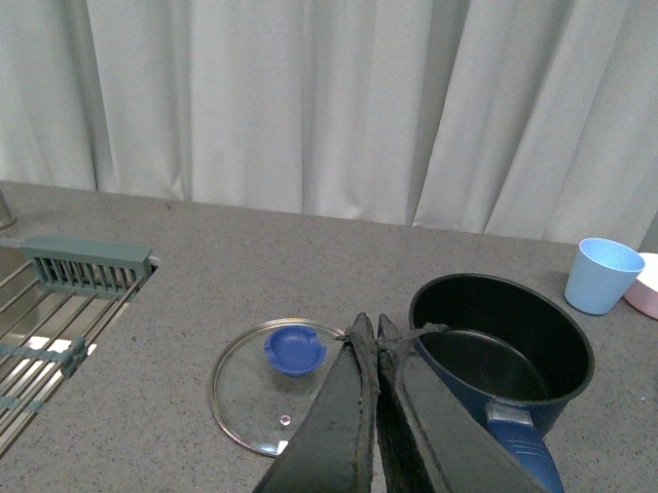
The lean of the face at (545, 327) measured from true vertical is 3 degrees.
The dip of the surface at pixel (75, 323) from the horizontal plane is 5 degrees.
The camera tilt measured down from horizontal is 33 degrees.
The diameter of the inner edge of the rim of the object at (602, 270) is 6.8 cm.
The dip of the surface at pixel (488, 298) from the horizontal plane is 89 degrees.
